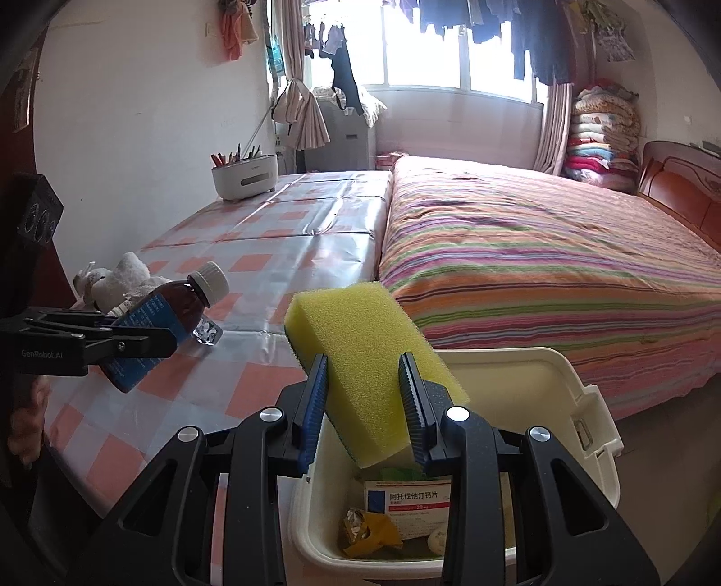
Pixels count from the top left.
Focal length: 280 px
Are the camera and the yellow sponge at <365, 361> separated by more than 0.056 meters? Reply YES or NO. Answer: YES.
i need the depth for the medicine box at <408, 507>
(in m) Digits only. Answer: 0.245
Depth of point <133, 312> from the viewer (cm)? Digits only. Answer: 13.4
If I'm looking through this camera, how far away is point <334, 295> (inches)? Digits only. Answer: 5.9
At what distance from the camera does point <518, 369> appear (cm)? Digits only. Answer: 21.2
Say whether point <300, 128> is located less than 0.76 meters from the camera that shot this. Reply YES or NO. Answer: NO.
